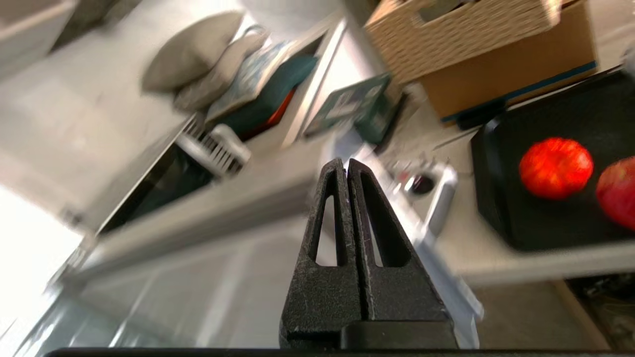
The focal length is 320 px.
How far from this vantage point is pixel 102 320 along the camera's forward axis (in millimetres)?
648

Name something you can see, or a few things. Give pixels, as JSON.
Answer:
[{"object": "cardboard box", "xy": [501, 69]}, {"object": "black tray", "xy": [496, 208]}, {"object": "wicker basket", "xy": [461, 30]}]

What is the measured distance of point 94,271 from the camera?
54.8 cm

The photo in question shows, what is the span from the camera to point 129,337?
676mm

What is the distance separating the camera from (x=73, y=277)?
583 mm

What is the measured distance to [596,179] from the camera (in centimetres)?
45.7
